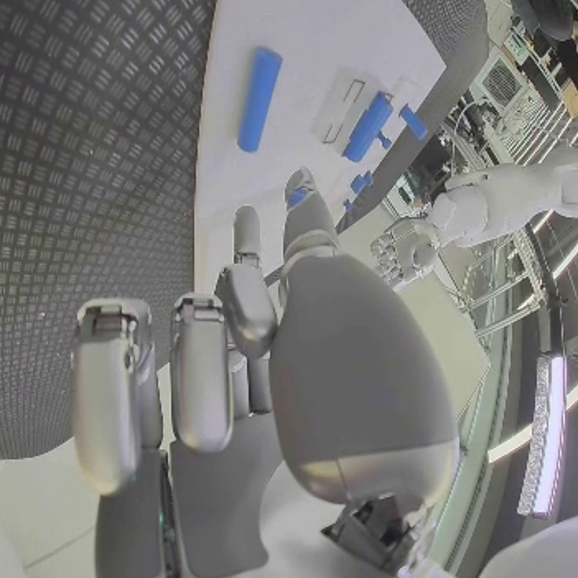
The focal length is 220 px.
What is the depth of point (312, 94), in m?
0.15
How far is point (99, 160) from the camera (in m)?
0.08
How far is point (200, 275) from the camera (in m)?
0.24
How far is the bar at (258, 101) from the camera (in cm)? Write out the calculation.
Physical size ≈ 5.0 cm
Opposite edges: (249, 152), (268, 50)
Size in the image = √((268 - 249)² + (152 - 50)²) = 104 px
Distance = focal length · physical size / size in the image = 220 · 5.0 / 104 = 10.6 cm
